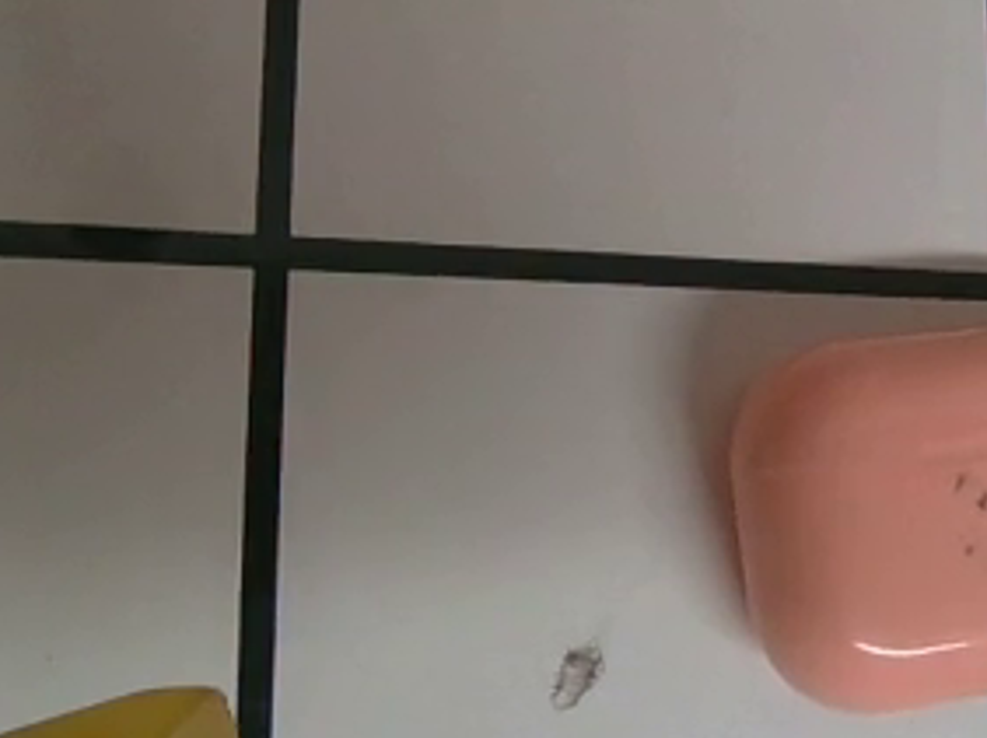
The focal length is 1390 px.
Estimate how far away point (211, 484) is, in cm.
15.4
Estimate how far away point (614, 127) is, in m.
0.177
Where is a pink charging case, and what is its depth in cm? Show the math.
Pixel: (960, 515)
Endpoints: (936, 333), (982, 697)
Apparent size = sqrt((982 - 936)^2 + (697 - 333)^2) = 367 px
Physical size ≈ 4.4 cm
Depth = focal length * physical size / apparent size = 1390 * 4.4 / 367 = 16.7 cm
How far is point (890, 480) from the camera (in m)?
0.160
